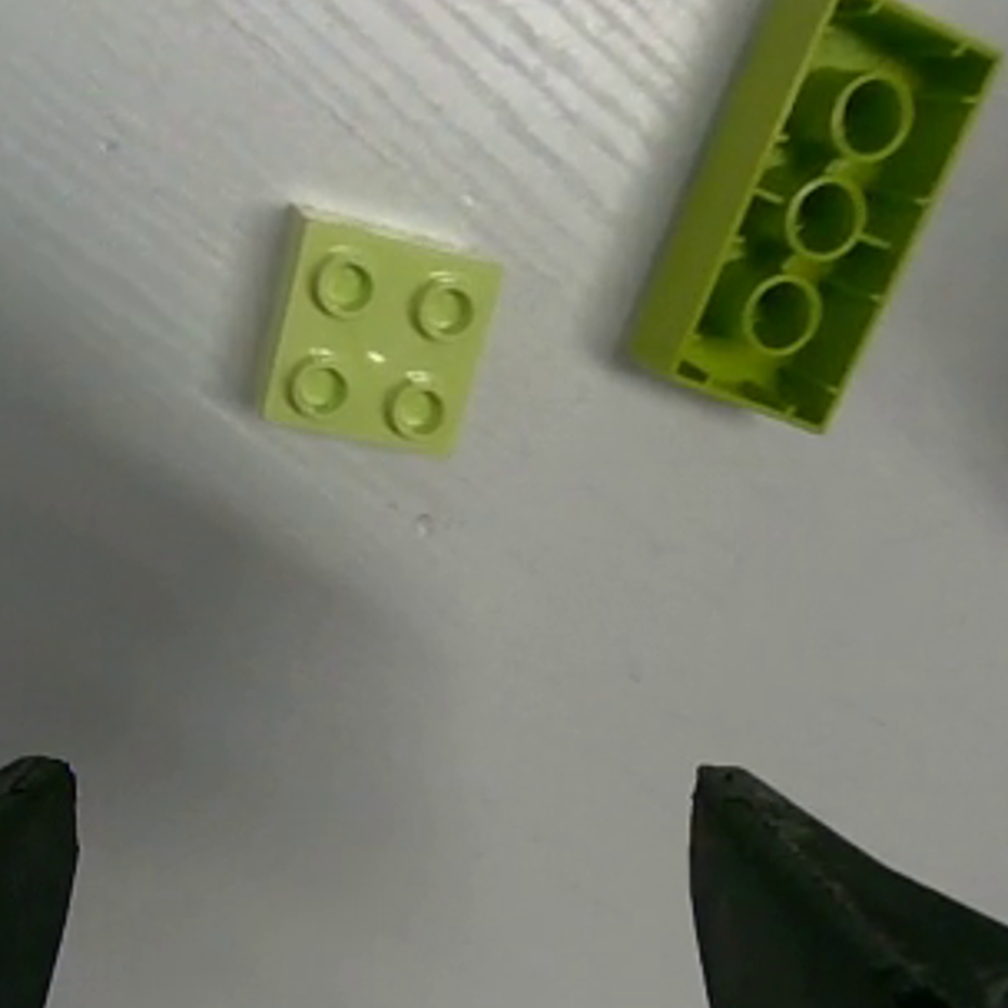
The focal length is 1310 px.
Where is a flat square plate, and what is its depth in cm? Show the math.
Position in the image: (382, 326)
Opposite edges: (270, 308), (483, 356)
Span in pixels = √((483 − 270)² + (356 − 308)²) = 218 px
Actual span ≈ 3.4 cm
Depth = focal length × actual span ÷ span in pixels = 1310 × 3.4 ÷ 218 = 20.4 cm
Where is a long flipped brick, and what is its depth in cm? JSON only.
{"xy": [814, 197], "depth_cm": 21.2}
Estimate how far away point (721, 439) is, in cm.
24.1
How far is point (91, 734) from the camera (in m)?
0.240
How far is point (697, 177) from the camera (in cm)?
21.9
